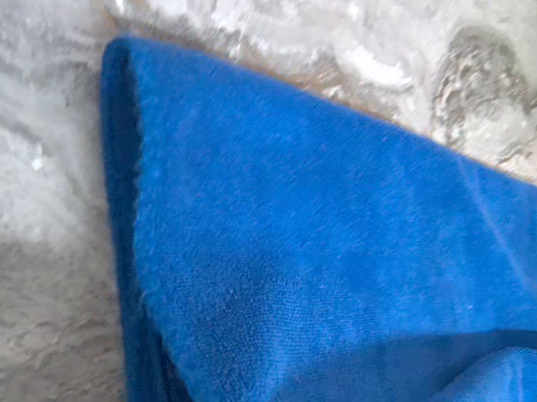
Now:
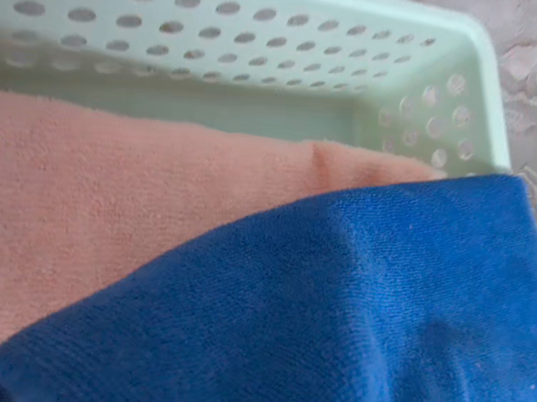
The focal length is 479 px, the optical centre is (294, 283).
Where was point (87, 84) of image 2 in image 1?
out of view
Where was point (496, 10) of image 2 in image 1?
out of view
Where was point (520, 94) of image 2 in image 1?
out of view
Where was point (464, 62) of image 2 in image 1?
out of view
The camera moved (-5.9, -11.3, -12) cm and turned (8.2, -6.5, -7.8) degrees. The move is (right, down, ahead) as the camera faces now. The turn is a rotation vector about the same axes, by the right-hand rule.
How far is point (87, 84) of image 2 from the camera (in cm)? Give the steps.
In image 1: out of view, so can't triangulate
Estimated depth ≈ 19.1 cm
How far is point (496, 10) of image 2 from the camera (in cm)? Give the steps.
In image 1: out of view, so can't triangulate
Estimated depth ≈ 37.5 cm
